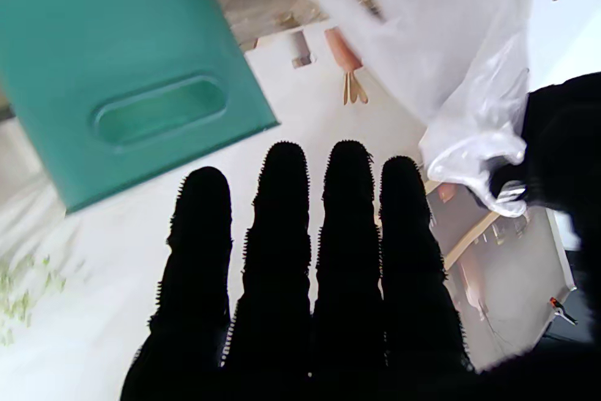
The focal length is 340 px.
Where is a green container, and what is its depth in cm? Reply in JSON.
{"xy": [106, 41], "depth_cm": 20.2}
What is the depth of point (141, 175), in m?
0.205
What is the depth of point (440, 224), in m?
0.875
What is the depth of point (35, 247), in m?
0.467
